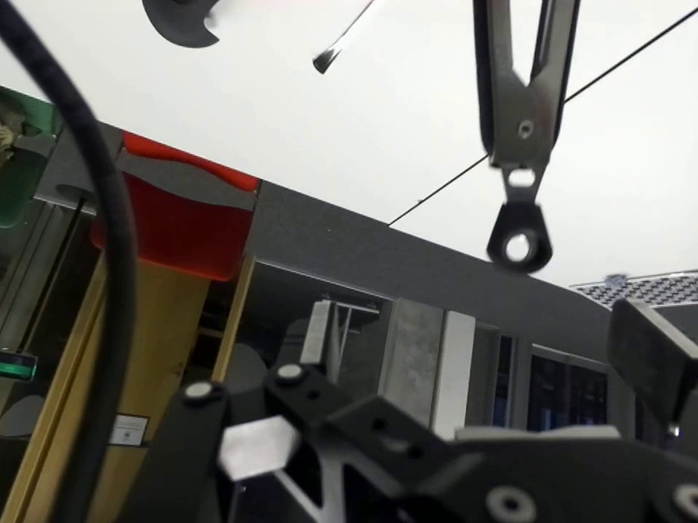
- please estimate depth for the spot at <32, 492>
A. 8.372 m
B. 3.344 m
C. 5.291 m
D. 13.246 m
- B.
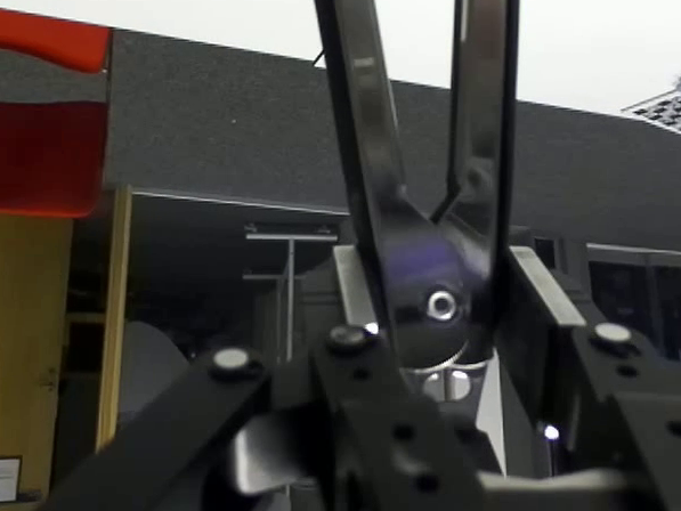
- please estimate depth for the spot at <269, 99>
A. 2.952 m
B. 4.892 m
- A.
